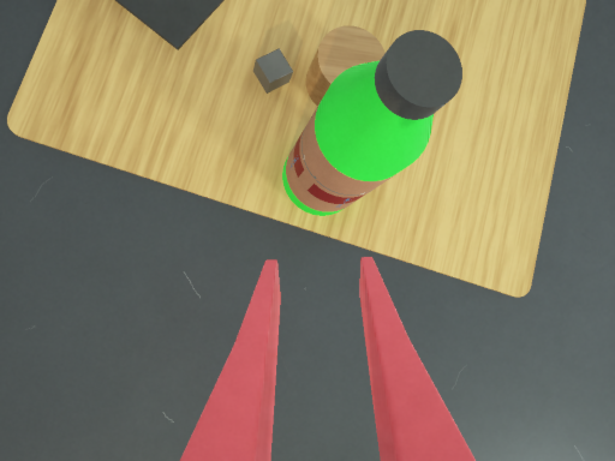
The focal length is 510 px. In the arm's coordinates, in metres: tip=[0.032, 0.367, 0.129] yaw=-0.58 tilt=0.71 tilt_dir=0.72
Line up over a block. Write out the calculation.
Block: at (273, 70)
Where the gripper would land if lowered vertically: (257, 291)
Error right in the picture ≈ 0.009 m
Error up in the picture ≈ 0.142 m
Picture right, in the arm's axes = (cos(yaw), sin(yaw)) = (cos(-0.58), sin(-0.58)) = (0.836, -0.548)
Picture up, in the arm's axes = (-sin(yaw), cos(yaw)) = (0.548, 0.836)
Move = error right × picture right + error up × picture up = 0.009 × (0.836, -0.548) + 0.142 × (0.548, 0.836) = (0.085, 0.114) m
Goal = tip + move = (0.032, 0.367) + (0.085, 0.114) = (0.117, 0.481) m
Distance to move = √(0.085² + 0.114²) = 0.142 m
Lined up to begin with (within 0.02 m)? 0.142 ≥ 0.02, so no
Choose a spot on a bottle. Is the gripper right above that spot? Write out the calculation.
Bottle: at (371, 123)
Where the gripper would land if lowered vertically: (257, 291)
Error right in the picture ≈ 0.032 m
Error up in the picture ≈ 0.064 m
Picture right, in the arm's axes = (cos(yaw), sin(yaw)) = (cos(-0.58), sin(-0.58)) = (0.836, -0.548)
Picture up, in the arm's axes = (-sin(yaw), cos(yaw)) = (0.548, 0.836)
Move = error right × picture right + error up × picture up = 0.032 × (0.836, -0.548) + 0.064 × (0.548, 0.836) = (0.062, 0.036) m
Goal = tip + move = (0.032, 0.367) + (0.062, 0.036) = (0.094, 0.403) m
Distance to move = √(0.062² + 0.036²) = 0.072 m
Lined up (within 0.02 m)? 0.072 ≥ 0.02, so no
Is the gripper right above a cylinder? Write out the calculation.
Cylinder: at (340, 57)
Where the gripper would land if lowered vertically: (257, 291)
Error right in the picture ≈ 0.050 m
Error up in the picture ≈ 0.145 m
Picture right, in the arm's axes = (cos(yaw), sin(yaw)) = (cos(-0.58), sin(-0.58)) = (0.836, -0.548)
Picture up, in the arm's axes = (-sin(yaw), cos(yaw)) = (0.548, 0.836)
Move = error right × picture right + error up × picture up = 0.050 × (0.836, -0.548) + 0.145 × (0.548, 0.836) = (0.121, 0.094) m
Goal = tip + move = (0.032, 0.367) + (0.121, 0.094) = (0.153, 0.461) m
Distance to move = √(0.121² + 0.094²) = 0.153 m
Lined up (within 0.02 m)? 0.153 ≥ 0.02, so no
